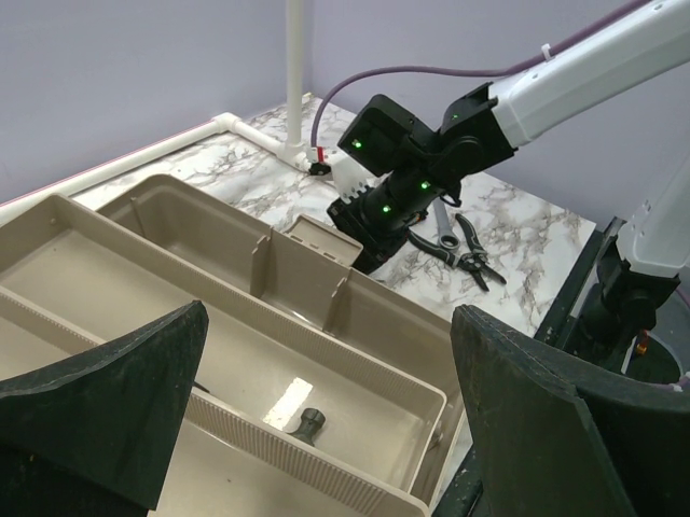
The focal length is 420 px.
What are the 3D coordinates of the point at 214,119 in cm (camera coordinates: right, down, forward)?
(-27.1, -29.3, 85.0)

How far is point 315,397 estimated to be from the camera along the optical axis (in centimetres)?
32.5

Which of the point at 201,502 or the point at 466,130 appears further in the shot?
the point at 466,130

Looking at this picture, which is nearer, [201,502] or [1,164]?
[201,502]

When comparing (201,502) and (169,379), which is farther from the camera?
(201,502)

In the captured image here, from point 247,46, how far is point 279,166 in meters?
0.26

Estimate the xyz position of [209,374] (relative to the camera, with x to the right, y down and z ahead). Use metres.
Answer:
(-0.106, 0.085, 0.324)

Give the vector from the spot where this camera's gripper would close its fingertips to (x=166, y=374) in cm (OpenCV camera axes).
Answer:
(-4.4, 1.2, -3.3)

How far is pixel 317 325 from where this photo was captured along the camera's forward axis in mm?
517

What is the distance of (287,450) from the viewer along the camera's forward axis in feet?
0.67

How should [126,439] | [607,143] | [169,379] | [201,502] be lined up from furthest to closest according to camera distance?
[607,143] > [201,502] > [169,379] > [126,439]

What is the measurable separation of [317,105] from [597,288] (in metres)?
0.72

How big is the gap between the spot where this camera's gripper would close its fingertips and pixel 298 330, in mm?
184

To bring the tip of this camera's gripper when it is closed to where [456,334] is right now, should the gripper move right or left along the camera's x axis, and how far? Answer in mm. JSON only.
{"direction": "right", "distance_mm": 43}

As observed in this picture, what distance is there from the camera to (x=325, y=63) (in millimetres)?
994

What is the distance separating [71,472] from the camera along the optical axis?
76 millimetres

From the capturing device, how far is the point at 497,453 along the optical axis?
0.346 ft

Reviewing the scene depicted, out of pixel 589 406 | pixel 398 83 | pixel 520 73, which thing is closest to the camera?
pixel 589 406

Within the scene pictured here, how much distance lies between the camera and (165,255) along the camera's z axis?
34.6cm

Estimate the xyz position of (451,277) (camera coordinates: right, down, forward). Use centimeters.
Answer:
(15.6, 2.1, 63.6)

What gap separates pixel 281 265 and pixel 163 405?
0.38 meters

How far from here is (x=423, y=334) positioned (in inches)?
17.58

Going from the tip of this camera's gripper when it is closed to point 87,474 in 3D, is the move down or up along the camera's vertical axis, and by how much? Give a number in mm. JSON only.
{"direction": "down", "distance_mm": 22}

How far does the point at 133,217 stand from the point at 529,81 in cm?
43.6

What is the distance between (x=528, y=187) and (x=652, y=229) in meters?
0.42

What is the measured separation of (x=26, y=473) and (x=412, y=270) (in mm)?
591

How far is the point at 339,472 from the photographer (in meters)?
0.20
